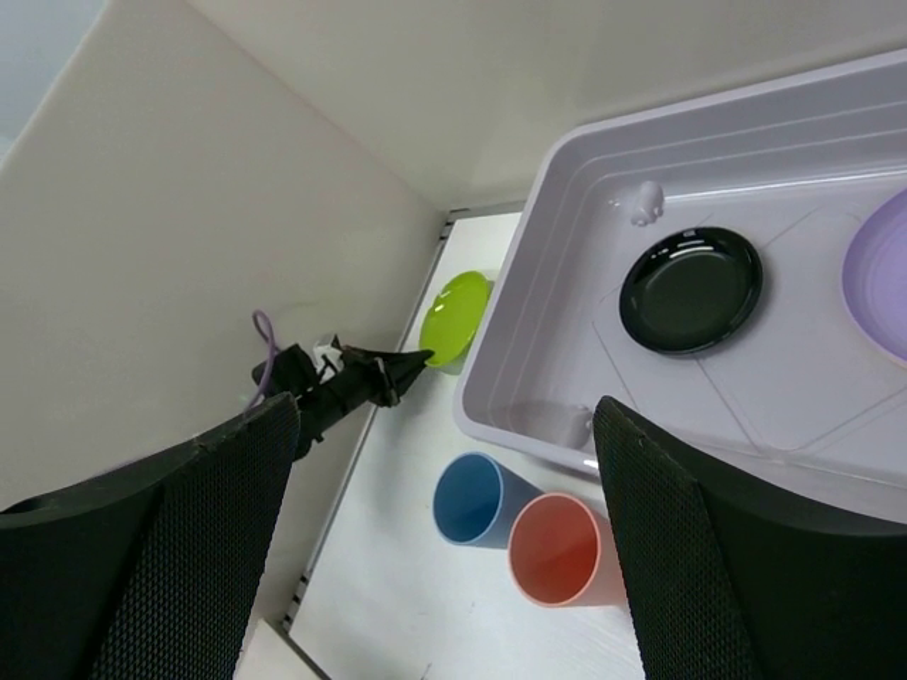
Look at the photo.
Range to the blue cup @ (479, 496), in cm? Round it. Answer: 57
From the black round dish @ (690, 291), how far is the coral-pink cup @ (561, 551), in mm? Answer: 299
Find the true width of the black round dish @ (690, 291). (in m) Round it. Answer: 0.15
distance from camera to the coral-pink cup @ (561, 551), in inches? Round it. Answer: 19
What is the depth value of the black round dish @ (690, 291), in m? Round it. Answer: 0.59
